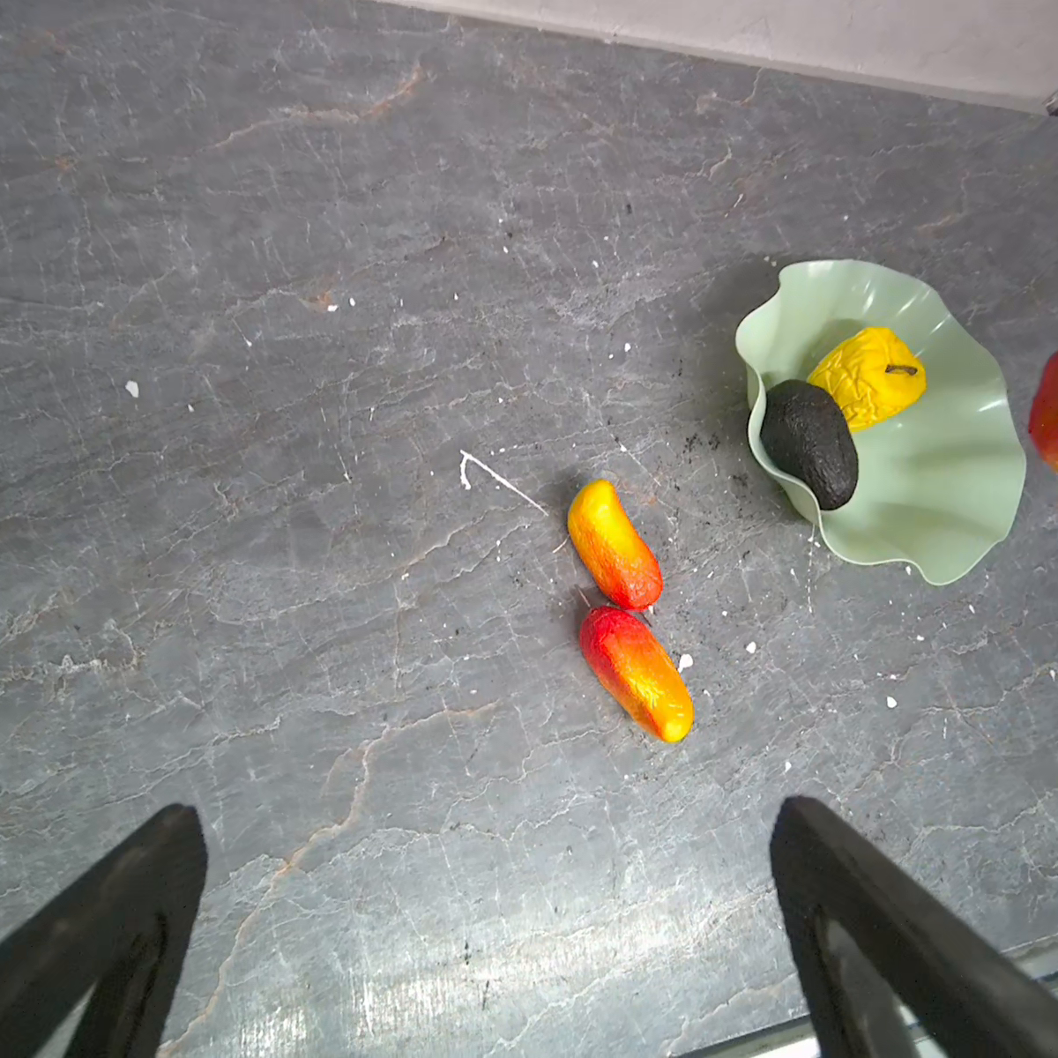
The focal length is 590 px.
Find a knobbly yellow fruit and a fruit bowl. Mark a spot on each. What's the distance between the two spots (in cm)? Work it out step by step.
Knobbly yellow fruit: at (871, 372), depth: about 40.9 cm
Fruit bowl: at (942, 460), depth: about 44.6 cm
Difference across the image: about 9.4 cm
Depth difference = 44.6 - 40.9 = 3.7 cm
Total distance = sqrt(difference across the image^2 + depth difference^2) = sqrt(9.4^2 + 3.7^2) = 10.1 cm
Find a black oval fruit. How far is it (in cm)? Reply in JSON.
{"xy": [806, 431], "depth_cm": 40.4}
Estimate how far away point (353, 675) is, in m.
0.338
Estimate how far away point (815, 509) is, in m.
0.378
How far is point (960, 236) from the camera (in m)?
0.566
